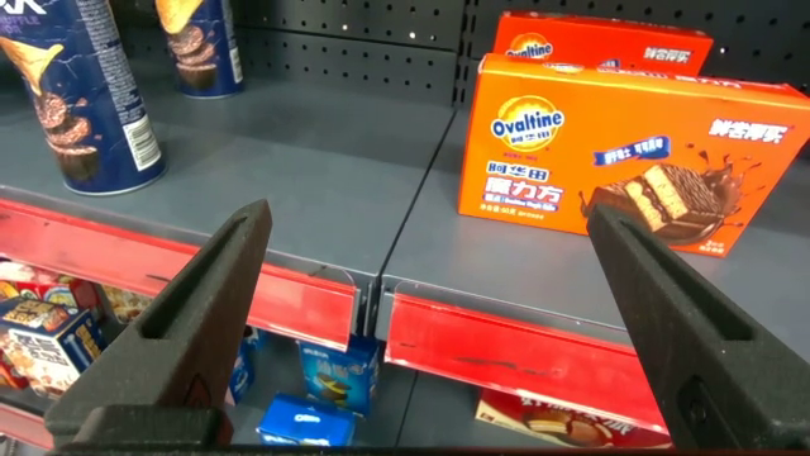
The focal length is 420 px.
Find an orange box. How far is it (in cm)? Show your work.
Position in the image: (667, 146)
Edge pixels: (468, 135), (781, 174)
Apparent span = √((781 − 468)² + (174 − 135)²) = 315 px
Actual span ≈ 17.5 cm
Distance from the camera = focal length × actual span ÷ apparent span = 420 × 17.5 ÷ 315 = 23.3 cm
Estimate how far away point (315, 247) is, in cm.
25.9
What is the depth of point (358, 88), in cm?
47.4
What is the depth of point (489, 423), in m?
0.60
